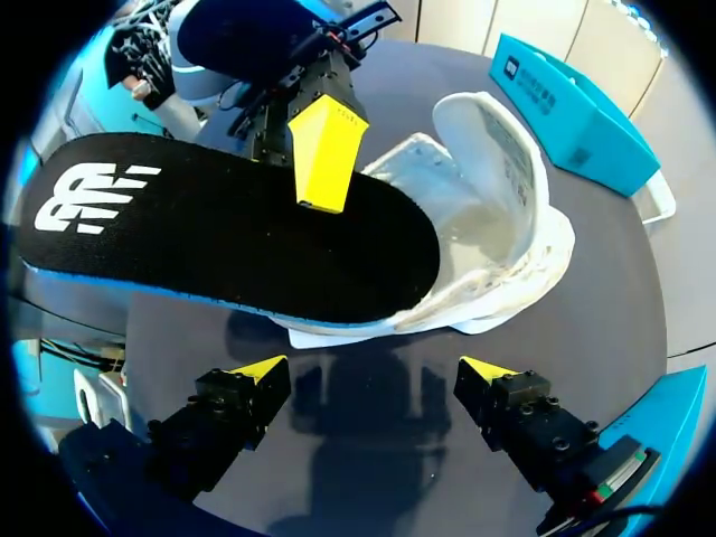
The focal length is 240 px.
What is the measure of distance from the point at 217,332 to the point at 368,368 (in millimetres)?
152

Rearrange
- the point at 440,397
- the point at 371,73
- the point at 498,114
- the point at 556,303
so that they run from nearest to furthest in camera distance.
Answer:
the point at 498,114, the point at 440,397, the point at 556,303, the point at 371,73

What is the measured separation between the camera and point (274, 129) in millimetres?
105

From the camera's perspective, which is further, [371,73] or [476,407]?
[371,73]

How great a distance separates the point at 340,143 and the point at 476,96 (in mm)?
63

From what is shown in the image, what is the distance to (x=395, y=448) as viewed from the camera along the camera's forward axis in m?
0.162

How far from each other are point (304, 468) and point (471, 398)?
172 millimetres

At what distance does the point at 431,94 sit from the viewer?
12.58 inches

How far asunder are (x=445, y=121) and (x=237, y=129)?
133 millimetres

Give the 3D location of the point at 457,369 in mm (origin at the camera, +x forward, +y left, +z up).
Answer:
(184, -72, -82)

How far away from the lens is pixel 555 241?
14.9cm

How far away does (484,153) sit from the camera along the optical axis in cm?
9.9

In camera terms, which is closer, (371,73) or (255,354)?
(255,354)

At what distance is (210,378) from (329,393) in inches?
5.18

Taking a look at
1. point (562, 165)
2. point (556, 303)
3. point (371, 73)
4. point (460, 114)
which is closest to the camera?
point (460, 114)

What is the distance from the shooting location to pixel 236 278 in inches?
2.47

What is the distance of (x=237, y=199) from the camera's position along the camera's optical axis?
63 mm

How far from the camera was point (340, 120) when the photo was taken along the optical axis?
0.239 ft

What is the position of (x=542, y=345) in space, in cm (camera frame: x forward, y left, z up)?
(18.7, -17.1, -7.1)

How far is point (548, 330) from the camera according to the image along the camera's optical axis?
0.630 ft

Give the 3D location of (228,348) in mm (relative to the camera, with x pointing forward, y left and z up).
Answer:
(187, 139, -70)

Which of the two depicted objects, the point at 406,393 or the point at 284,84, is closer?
the point at 284,84
